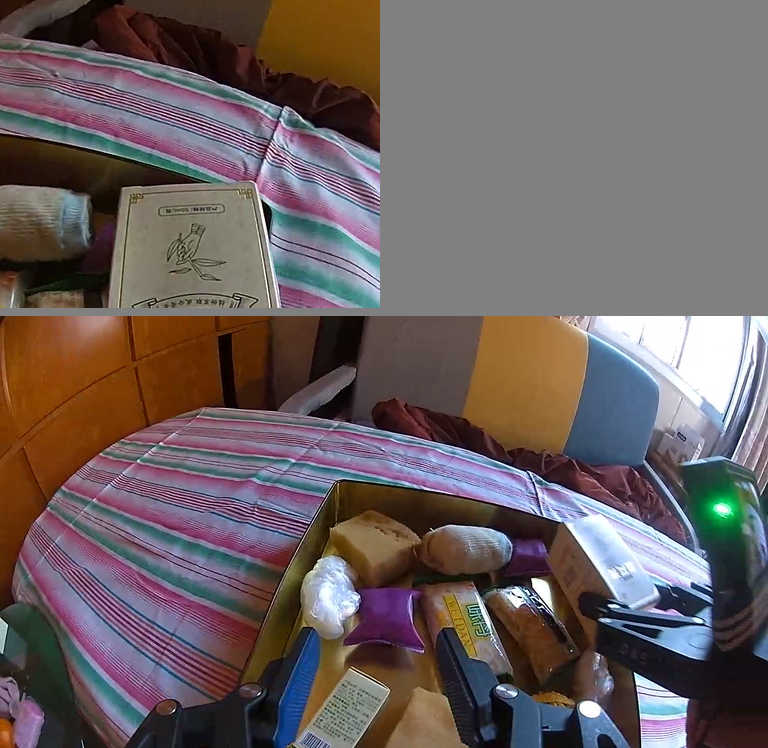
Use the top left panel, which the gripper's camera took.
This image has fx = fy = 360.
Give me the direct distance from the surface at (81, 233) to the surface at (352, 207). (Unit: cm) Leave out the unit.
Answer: 21.9
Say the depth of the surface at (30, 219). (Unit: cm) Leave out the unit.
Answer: 17.4
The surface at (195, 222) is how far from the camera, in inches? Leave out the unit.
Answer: 4.6
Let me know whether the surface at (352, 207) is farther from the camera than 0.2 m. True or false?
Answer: True.
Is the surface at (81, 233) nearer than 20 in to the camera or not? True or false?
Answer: True.
